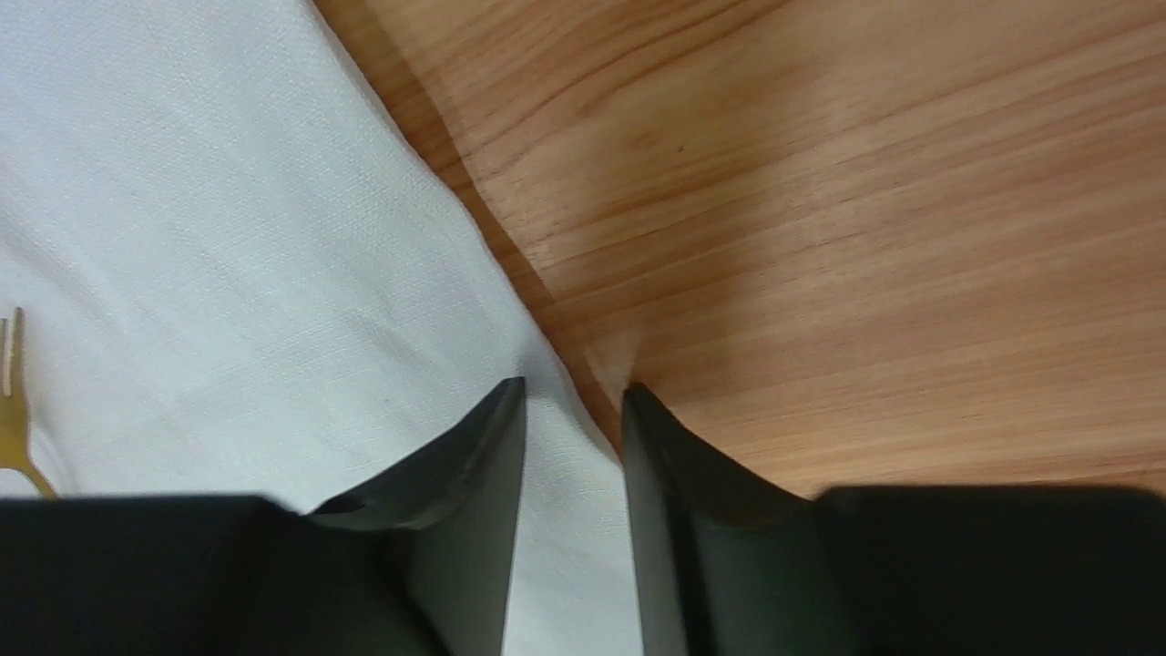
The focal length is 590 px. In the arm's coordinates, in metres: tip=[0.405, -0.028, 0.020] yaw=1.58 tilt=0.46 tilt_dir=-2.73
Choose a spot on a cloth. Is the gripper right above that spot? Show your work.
Cloth: at (252, 276)
Spot straight below the gripper: (576, 385)
Gap right in the image ≈ -0.089 m
Gap up in the image ≈ 0.025 m
Image right, in the arm's axes = (cos(yaw), sin(yaw)) = (cos(1.58), sin(1.58)) = (-0.009, 1.000)
Image up, in the arm's axes = (-sin(yaw), cos(yaw)) = (-1.000, -0.009)
Move = gap right × image right + gap up × image up = -0.089 × (-0.009, 1.000) + 0.025 × (-1.000, -0.009) = (-0.024, -0.089) m
New position = tip + move = (0.405, -0.028) + (-0.024, -0.089) = (0.381, -0.117) m
Distance to move = √((-0.024)² + (-0.089)²) = 0.092 m
Lined up (within 0.02 m)? 0.092 ≥ 0.02, so no
